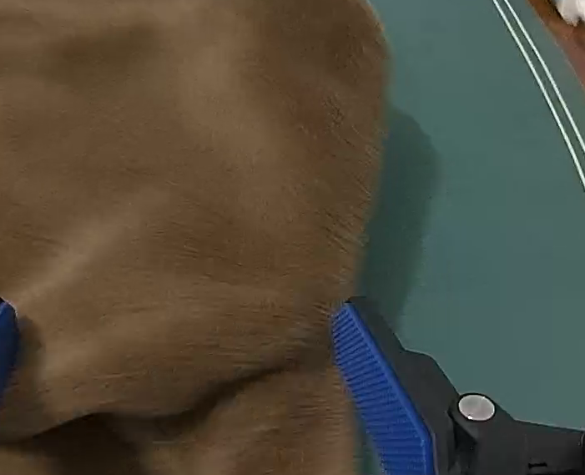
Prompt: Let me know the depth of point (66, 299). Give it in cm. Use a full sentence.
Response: Point (66, 299) sits 11.7 centimetres from the camera.

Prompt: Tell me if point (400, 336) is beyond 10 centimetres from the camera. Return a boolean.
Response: true

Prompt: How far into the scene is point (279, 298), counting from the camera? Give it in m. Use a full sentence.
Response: The distance between the lens and point (279, 298) is 0.127 metres.

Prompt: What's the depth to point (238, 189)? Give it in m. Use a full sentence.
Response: Point (238, 189) lies at roughly 0.139 metres from the camera.

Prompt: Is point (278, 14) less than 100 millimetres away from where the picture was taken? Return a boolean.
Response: false

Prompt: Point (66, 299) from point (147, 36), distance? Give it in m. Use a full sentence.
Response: Point (66, 299) and point (147, 36) are 0.111 metres apart.

